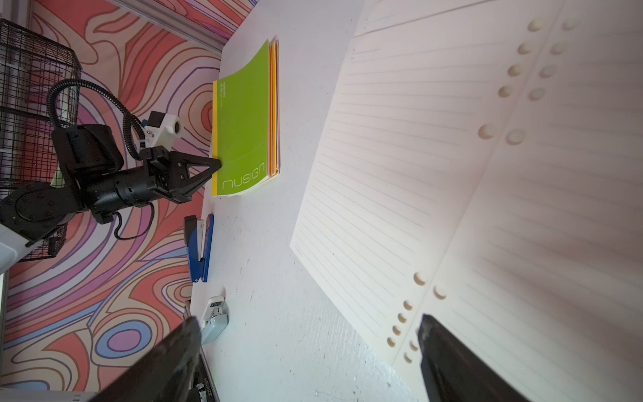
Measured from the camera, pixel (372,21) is 21 centimetres away.
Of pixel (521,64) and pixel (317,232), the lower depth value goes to pixel (521,64).
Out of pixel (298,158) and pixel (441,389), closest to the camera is pixel (441,389).
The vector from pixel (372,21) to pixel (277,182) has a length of 20 centimetres.
